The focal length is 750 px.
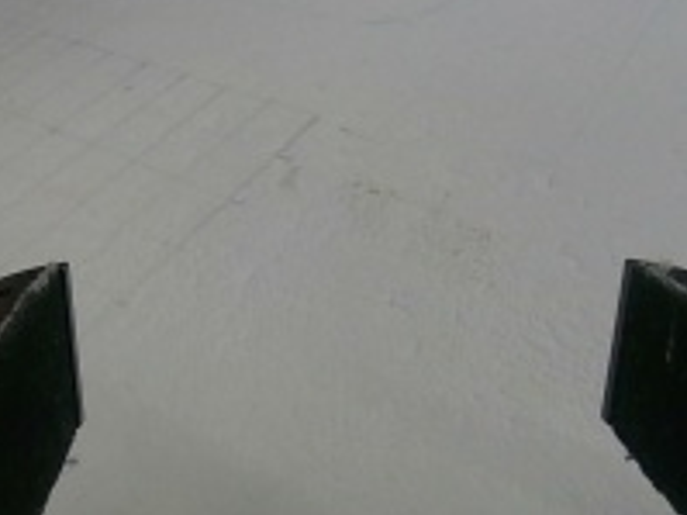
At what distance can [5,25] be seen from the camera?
311 millimetres

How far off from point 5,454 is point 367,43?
0.23 meters

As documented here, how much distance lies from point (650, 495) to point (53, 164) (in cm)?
19.2

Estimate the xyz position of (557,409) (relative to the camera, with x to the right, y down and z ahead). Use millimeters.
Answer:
(45, 33, 166)

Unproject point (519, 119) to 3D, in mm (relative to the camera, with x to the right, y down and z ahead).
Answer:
(54, -43, 242)

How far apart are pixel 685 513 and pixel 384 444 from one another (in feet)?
0.25

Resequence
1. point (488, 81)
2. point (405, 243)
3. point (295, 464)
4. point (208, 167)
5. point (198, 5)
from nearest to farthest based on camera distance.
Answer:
point (295, 464) → point (405, 243) → point (208, 167) → point (488, 81) → point (198, 5)

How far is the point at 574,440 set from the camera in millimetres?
160

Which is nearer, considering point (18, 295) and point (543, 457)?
point (18, 295)

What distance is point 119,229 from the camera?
0.21 m

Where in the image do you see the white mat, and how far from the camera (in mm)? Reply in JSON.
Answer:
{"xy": [433, 126], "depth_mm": 242}

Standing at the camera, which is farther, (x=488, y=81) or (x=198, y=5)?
(x=198, y=5)

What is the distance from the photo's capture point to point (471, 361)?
0.575 feet

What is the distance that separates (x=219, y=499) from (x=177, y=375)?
35mm

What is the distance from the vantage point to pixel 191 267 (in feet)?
0.66

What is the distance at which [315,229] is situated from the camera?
209 millimetres

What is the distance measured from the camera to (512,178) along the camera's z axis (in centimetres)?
22.2

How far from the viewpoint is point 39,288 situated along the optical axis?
9.1 cm
